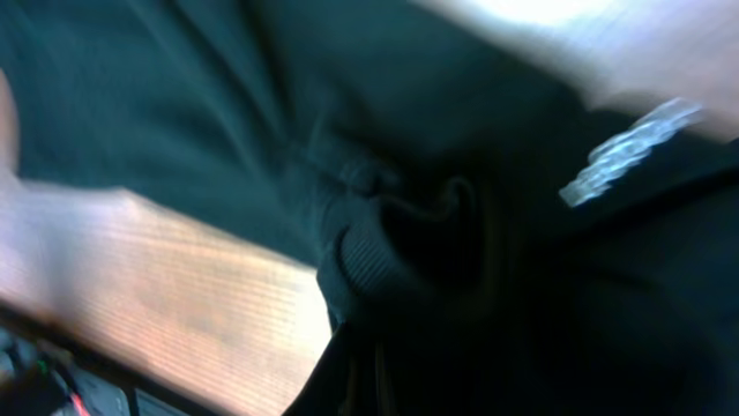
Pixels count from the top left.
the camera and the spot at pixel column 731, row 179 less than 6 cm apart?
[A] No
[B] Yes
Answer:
A
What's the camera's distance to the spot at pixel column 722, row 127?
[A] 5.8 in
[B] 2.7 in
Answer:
A
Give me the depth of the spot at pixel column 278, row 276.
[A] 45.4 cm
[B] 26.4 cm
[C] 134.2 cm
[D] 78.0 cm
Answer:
B
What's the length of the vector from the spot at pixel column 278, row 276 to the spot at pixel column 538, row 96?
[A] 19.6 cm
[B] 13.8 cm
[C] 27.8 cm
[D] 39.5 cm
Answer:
A
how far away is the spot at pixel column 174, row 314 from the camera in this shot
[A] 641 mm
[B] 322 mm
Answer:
B
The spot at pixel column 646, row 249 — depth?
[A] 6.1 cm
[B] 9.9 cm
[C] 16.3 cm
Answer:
C
